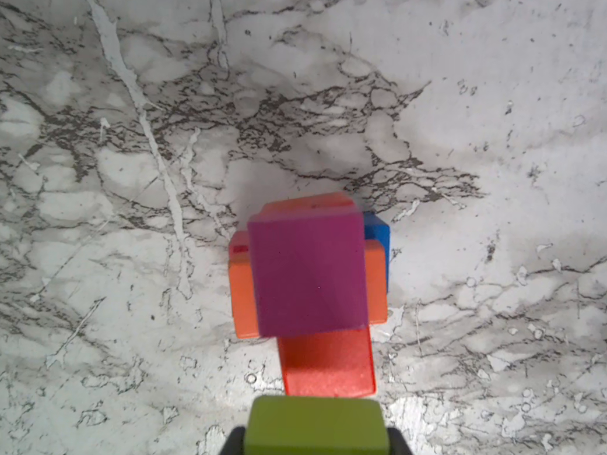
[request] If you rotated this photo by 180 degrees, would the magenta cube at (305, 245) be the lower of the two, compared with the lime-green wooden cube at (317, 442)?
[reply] Yes
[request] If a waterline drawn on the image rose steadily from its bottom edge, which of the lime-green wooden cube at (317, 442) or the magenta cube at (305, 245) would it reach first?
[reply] The lime-green wooden cube
